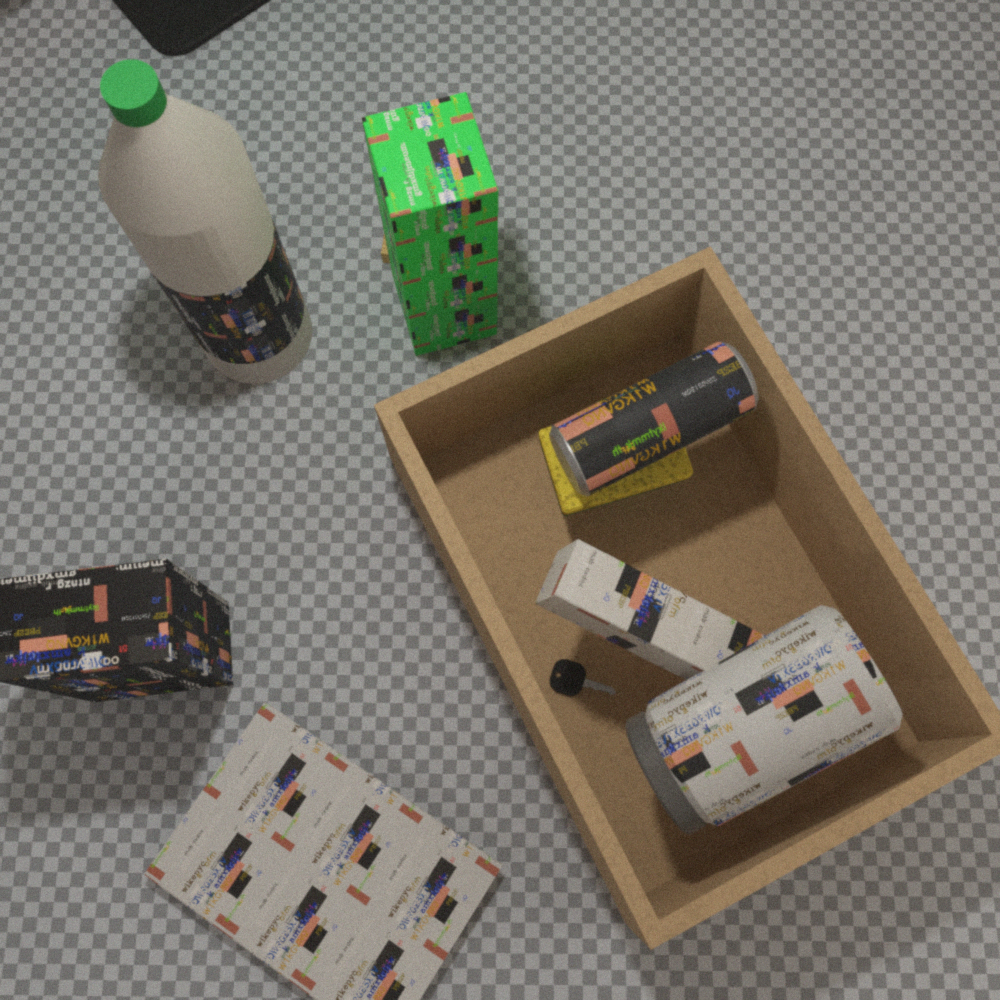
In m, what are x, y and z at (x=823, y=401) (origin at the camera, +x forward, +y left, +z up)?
(0.837, -0.256, 0.078)

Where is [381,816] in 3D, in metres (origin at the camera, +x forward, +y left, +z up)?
(0.739, 0.083, -0.221)

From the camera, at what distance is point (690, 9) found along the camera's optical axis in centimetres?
93.3

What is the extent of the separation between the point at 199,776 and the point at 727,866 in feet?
1.221

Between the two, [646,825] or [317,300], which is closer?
[646,825]

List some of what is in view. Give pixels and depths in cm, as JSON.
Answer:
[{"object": "book", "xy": [322, 868], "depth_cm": 73.0}, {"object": "box", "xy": [437, 219], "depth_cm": 65.6}]

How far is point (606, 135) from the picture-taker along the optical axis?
0.899m

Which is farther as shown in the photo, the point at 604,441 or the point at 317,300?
the point at 317,300

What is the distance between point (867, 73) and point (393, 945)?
0.802 metres

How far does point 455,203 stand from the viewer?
2.114 ft

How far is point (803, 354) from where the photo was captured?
2.780 feet

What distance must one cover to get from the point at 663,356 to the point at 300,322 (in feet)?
0.937

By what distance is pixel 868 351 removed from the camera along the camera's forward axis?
848 mm

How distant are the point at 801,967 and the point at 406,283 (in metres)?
0.543

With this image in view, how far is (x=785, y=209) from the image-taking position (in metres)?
0.881

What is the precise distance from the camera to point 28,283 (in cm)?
85.9

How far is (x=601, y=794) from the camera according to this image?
754 mm

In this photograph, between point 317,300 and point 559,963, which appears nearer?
point 559,963
